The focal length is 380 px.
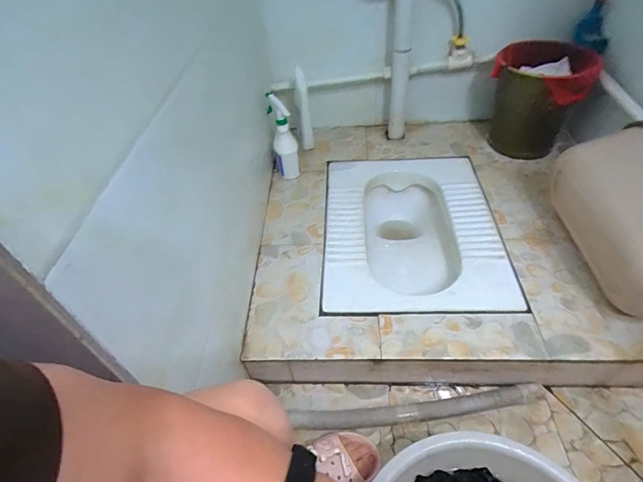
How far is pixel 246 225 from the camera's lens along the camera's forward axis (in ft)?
2.804

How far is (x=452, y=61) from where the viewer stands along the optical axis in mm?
1096

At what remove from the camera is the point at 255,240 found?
0.896 metres

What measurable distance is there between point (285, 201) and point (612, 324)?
762 millimetres

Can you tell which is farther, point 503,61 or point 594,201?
point 503,61

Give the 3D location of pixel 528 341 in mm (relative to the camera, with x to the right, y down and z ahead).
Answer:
(384, 186, 703)

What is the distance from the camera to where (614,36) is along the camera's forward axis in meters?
0.946

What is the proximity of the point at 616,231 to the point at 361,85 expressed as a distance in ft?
2.561

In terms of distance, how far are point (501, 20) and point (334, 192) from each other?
65.5 cm

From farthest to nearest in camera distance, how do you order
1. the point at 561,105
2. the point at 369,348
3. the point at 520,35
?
the point at 520,35
the point at 561,105
the point at 369,348

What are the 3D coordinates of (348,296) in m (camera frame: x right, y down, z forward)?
(0.057, 0.118, 0.805)

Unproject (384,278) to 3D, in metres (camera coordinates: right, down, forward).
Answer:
(0.145, 0.085, 0.866)

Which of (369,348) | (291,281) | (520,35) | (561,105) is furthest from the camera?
(520,35)

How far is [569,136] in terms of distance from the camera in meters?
1.019

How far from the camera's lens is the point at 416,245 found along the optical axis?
42.34 inches

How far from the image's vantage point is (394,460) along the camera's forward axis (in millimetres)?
558

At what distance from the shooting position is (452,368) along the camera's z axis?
0.724m

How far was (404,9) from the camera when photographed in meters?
0.976

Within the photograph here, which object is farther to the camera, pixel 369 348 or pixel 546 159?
pixel 546 159

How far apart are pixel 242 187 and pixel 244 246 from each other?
13.5 cm

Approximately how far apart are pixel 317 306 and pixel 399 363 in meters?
0.196

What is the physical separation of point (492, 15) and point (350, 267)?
0.799m

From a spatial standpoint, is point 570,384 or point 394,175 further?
point 394,175
